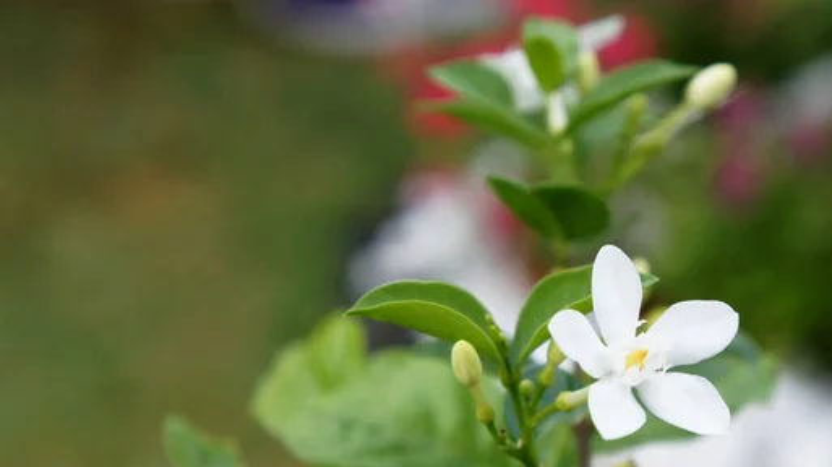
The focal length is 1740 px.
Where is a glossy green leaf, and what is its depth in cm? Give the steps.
Position in the image: (393, 422)
Edges: (273, 425), (490, 438)
Size in the image = sqrt((490 - 273)**2 + (438 - 425)**2) = 217 px
Real size ~ 5.1 cm
Depth = focal length * real size / size in the image = 1740 * 5.1 / 217 = 40.9 cm
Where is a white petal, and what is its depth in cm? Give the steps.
Position in the image: (617, 294)
Edges: (610, 245), (620, 339)
Size in the image = sqrt((620 - 610)**2 + (339 - 245)**2) = 95 px
Real size ~ 1.8 cm
Depth = focal length * real size / size in the image = 1740 * 1.8 / 95 = 33.0 cm
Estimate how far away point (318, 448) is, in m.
0.397
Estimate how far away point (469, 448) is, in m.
0.401
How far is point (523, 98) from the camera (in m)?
0.411
